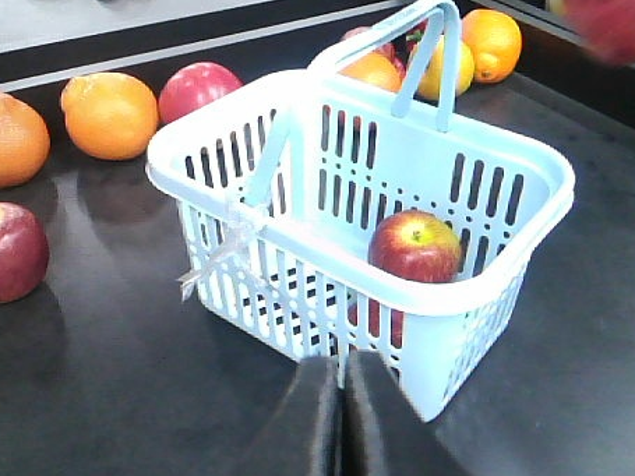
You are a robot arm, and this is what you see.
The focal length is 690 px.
- What is the depth value of pixel column 70, row 413? Reply in plain English.
- In this image, the depth of pixel column 70, row 413 is roughly 49.9 cm.
- Which sits closer to the camera, pixel column 486, row 461 or pixel column 628, row 90, in this frame? Reply in plain English.
- Comparing pixel column 486, row 461 and pixel column 628, row 90, the smaller distance from the camera belongs to pixel column 486, row 461.
- Please compute the straight-line distance between pixel column 500, row 404 and pixel column 18, row 80. Reply in plain English.
- Between pixel column 500, row 404 and pixel column 18, row 80, the distance is 67.1 cm.
- Can you tell how far pixel column 500, row 404 is from the camera? Reply in plain English.
- The distance between the lens and pixel column 500, row 404 is 50.2 cm.
